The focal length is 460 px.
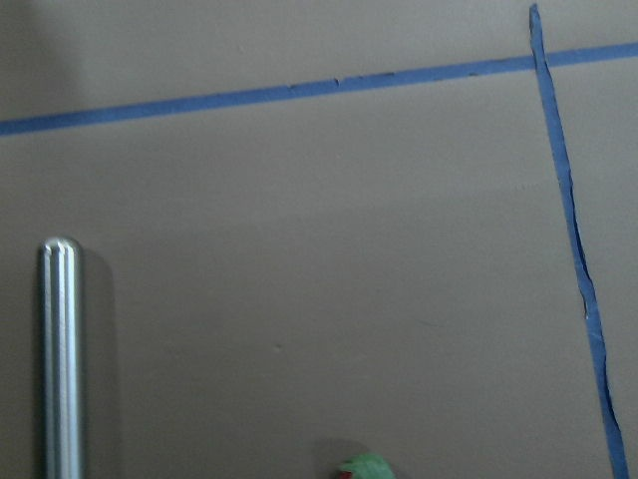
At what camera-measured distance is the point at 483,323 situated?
0.286m

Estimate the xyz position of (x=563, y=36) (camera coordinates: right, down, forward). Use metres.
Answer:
(0.162, -0.137, 0.307)

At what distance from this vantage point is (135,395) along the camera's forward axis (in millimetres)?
274

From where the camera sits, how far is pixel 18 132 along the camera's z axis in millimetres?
288

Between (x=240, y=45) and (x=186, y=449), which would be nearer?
(x=186, y=449)

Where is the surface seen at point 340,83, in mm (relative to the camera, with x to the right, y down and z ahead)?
(13, -102, 299)

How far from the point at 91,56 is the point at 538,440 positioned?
0.366 meters

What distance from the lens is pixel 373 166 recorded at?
294 mm

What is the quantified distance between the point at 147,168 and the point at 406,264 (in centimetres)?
17.2

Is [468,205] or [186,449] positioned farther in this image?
[468,205]

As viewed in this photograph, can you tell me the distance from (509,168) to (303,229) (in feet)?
0.452

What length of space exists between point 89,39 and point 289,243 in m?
0.184

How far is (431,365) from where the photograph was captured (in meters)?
0.283

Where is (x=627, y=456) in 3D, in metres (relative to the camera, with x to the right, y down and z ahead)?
(0.187, 0.130, 0.279)

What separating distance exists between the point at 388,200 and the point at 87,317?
19.6 centimetres

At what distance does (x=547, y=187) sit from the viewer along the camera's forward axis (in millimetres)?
296

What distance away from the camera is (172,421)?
27.3 centimetres

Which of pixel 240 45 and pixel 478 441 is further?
pixel 240 45

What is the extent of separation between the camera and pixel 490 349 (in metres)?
0.285

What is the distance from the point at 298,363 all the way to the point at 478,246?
13.3 centimetres

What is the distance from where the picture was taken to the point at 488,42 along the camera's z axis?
0.305 m
